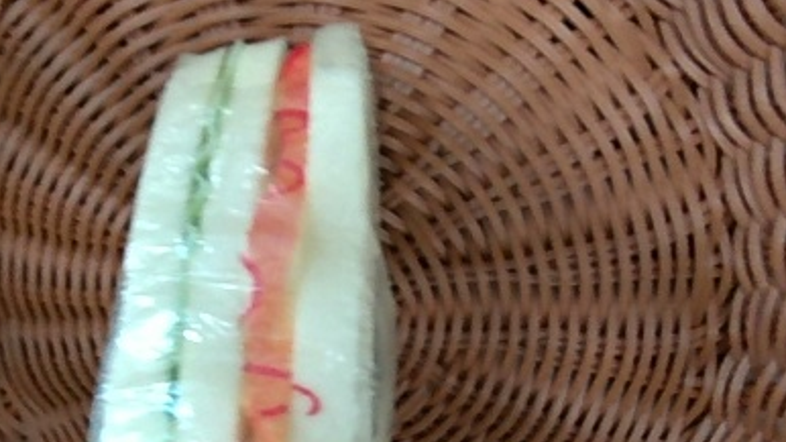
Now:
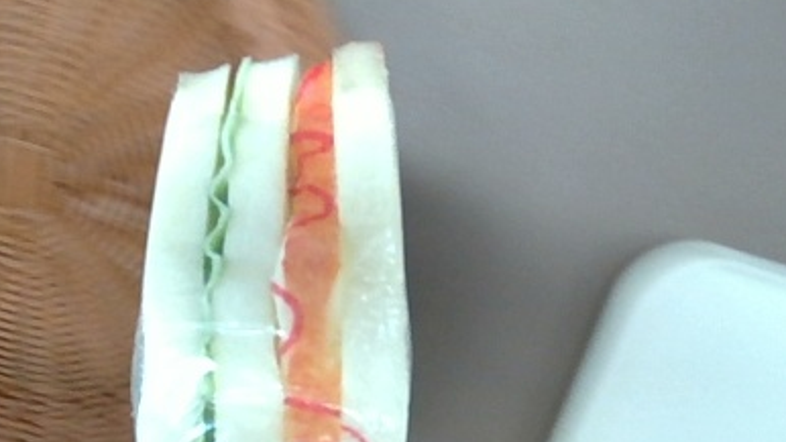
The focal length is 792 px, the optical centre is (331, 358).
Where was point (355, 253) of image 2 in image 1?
moved
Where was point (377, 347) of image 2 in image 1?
moved
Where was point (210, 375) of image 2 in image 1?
moved
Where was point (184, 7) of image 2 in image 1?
[672, 165]
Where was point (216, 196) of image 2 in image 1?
moved
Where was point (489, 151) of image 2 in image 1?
out of view
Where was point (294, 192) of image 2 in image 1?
moved
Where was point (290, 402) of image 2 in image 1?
moved
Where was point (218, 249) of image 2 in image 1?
moved
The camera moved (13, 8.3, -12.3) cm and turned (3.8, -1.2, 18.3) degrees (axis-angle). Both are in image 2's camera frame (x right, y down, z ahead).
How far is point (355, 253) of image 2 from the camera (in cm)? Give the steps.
Match in image 1: it moved, so can't triangulate
Estimated depth ≈ 14.7 cm
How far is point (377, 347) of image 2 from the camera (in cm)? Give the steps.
Match in image 1: it moved, so can't triangulate
Estimated depth ≈ 14.2 cm
